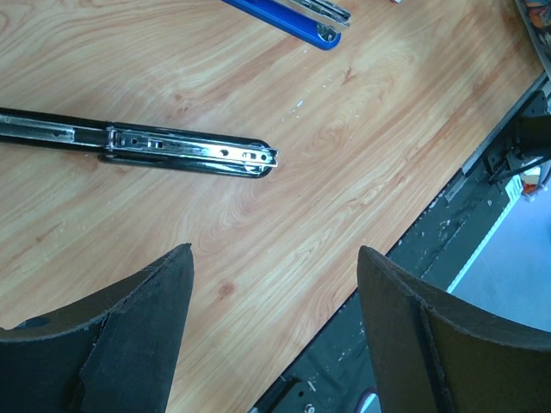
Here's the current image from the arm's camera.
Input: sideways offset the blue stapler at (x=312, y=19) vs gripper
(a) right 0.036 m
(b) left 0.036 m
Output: (a) right 0.036 m
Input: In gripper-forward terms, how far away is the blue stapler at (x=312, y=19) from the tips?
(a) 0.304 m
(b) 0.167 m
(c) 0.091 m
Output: (a) 0.304 m
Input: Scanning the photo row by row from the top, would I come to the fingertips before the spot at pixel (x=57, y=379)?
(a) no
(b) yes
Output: (b) yes
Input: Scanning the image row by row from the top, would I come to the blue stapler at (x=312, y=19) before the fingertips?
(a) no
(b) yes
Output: (b) yes
